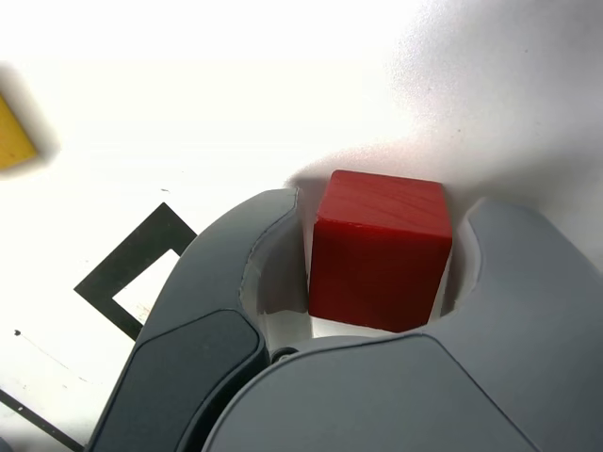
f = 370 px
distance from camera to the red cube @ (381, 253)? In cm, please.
11.1 cm
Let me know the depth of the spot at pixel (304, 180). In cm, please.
14.7 cm
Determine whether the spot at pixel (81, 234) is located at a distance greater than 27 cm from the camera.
No
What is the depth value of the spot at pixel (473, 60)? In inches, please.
4.5 in
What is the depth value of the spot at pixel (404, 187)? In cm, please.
13.0 cm
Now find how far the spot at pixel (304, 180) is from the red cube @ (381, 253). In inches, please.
2.0 in
